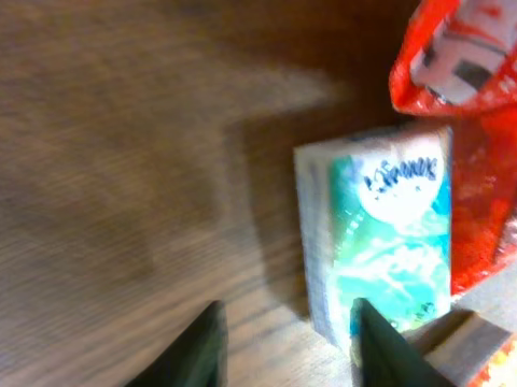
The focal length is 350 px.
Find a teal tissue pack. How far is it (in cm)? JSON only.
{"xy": [373, 176], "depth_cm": 10.2}
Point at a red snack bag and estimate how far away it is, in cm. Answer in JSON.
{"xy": [504, 68], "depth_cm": 8.4}
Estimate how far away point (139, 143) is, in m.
0.10
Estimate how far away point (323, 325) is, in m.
0.12
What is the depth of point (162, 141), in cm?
9.8
